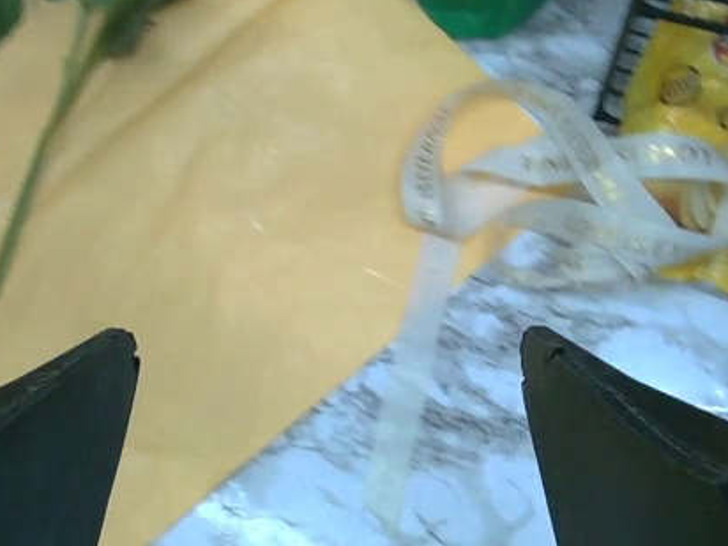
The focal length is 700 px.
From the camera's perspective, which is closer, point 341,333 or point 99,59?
point 341,333

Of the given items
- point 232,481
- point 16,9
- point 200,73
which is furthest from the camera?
point 200,73

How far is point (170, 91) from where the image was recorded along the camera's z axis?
50.3cm

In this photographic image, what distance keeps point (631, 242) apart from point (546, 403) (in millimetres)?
281

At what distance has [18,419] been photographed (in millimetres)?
97

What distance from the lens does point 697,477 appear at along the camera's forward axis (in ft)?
0.242

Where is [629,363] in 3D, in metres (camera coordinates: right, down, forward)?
(0.159, 0.054, 0.419)

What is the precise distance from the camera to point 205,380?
18.22 inches

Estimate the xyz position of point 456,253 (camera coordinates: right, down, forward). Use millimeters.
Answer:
(59, -13, 448)

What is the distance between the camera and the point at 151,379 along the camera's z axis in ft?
1.544

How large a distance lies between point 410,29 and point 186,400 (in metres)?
0.296

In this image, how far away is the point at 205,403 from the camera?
460mm

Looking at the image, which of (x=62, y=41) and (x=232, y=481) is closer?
(x=232, y=481)

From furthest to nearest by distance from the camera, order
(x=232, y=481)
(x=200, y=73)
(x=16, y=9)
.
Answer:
(x=200, y=73) → (x=232, y=481) → (x=16, y=9)

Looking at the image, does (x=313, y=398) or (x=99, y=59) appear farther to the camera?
(x=99, y=59)

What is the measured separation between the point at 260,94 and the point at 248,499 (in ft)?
0.901

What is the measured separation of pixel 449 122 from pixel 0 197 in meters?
0.340

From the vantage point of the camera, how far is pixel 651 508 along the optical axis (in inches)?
3.41

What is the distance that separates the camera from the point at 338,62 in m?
0.482

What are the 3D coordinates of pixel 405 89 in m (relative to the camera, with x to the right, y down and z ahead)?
(0.028, -0.126, 0.471)

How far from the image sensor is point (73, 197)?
0.505m

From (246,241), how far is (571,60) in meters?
0.248

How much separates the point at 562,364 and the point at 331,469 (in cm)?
34.1
